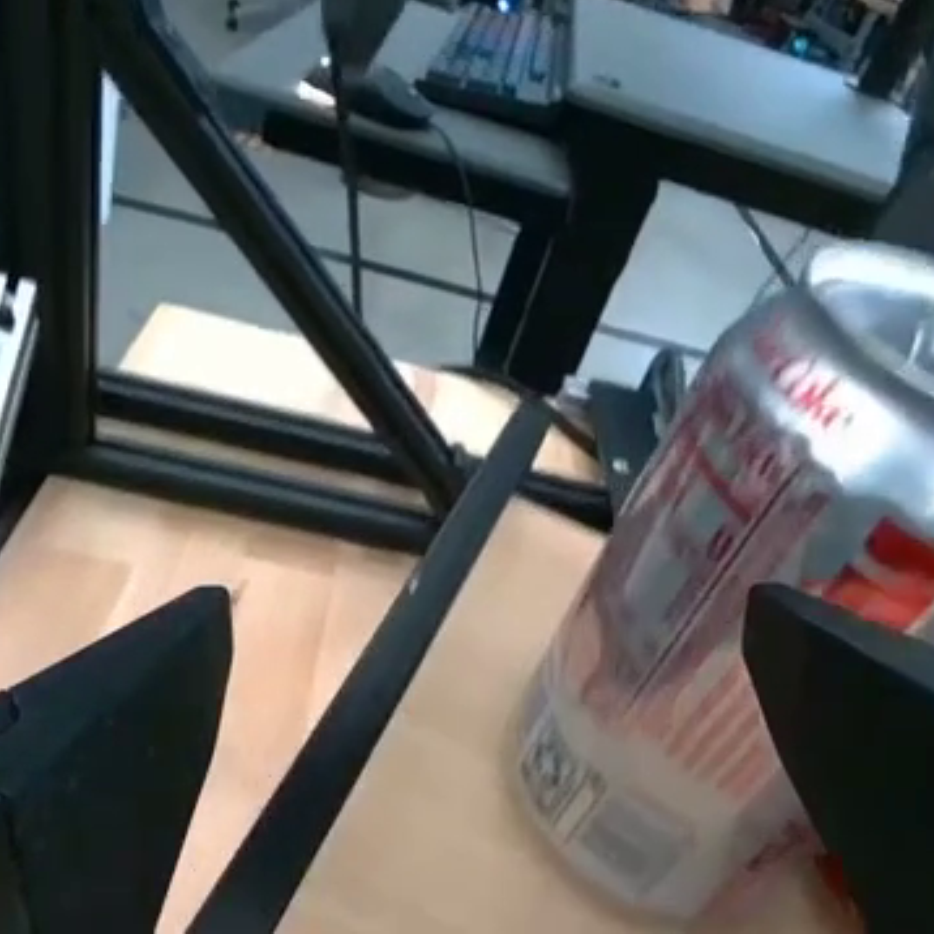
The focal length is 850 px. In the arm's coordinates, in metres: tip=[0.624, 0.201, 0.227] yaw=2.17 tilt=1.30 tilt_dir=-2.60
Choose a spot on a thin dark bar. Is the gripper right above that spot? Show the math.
Thin dark bar: at (259, 880)
Where the gripper would land: (373, 915)
Offset right in the image ≈ -0.023 m
Offset up in the image ≈ -0.012 m (measured in the arm's xy plane; from this camera angle, the point appears above the landing spot)
Image right, in the arm's axes = (cos(yaw), sin(yaw)) = (cos(2.17), sin(2.17)) = (-0.564, 0.826)
Image up, in the arm's axes = (-sin(yaw), cos(yaw)) = (-0.826, -0.564)
Move = offset right × image right + offset up × image up = -0.023 × (-0.564, 0.826) + (-0.012) × (-0.826, -0.564) = (0.023, -0.012) m
Target = tip + move = (0.624, 0.201) + (0.023, -0.012) = (0.647, 0.189) m
Distance to move = √(0.023² + (-0.012)²) = 0.026 m
Lined up (within 0.02 m)? 0.026 ≥ 0.02, so no
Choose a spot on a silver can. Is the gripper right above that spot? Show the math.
Silver can: at (922, 460)
Where the gripper would land: (373, 915)
Offset right in the image ≈ 0.050 m
Offset up in the image ≈ 0.012 m
Image right, in the arm's axes = (cos(yaw), sin(yaw)) = (cos(2.17), sin(2.17)) = (-0.564, 0.826)
Image up, in the arm's axes = (-sin(yaw), cos(yaw)) = (-0.826, -0.564)
Move = offset right × image right + offset up × image up = 0.050 × (-0.564, 0.826) + 0.012 × (-0.826, -0.564) = (-0.038, 0.035) m
Target = tip + move = (0.624, 0.201) + (-0.038, 0.035) = (0.586, 0.236) m
Distance to move = √((-0.038)² + 0.035²) = 0.052 m
Lined up (within 0.02 m)? 0.052 ≥ 0.02, so no
